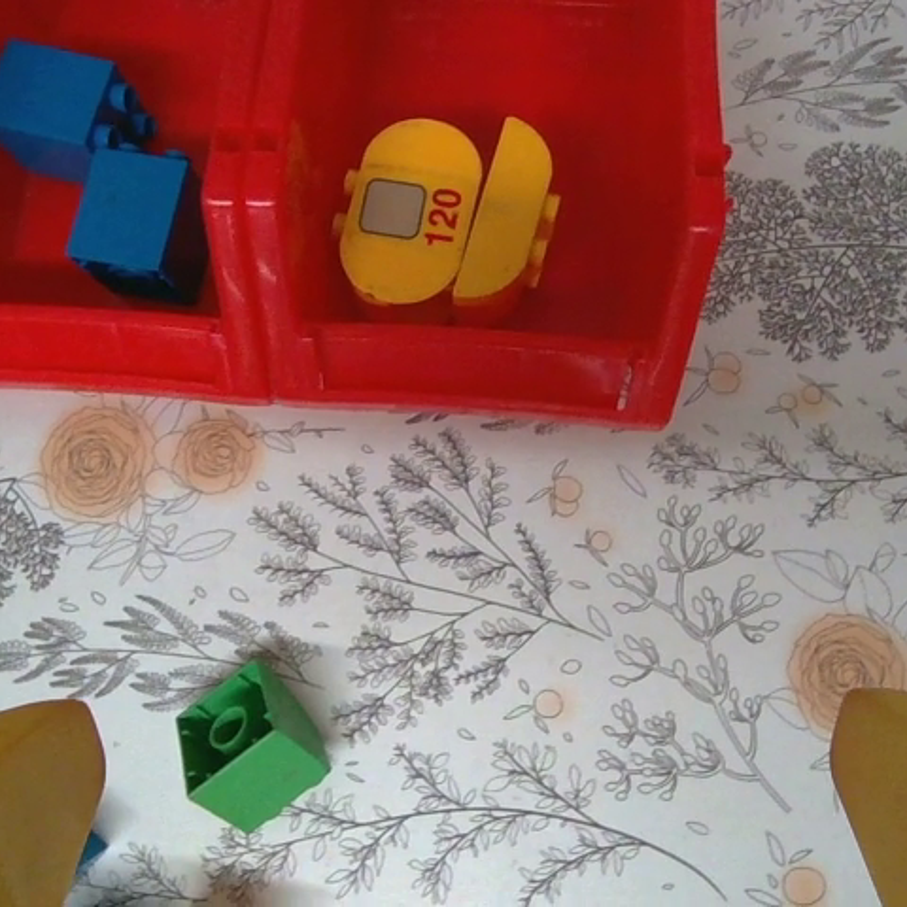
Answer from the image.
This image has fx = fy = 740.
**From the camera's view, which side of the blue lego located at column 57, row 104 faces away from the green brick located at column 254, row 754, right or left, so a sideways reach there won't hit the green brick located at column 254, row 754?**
left

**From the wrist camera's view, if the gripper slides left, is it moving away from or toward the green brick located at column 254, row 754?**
toward

